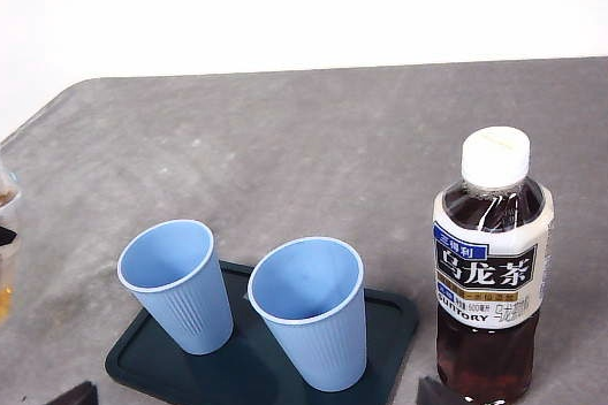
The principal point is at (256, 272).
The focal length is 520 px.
Give me the signed offset of the dark bottle from the camera along each of the axes x right, y down, z forward, in m.
Answer:
(0.120, -0.028, 0.264)
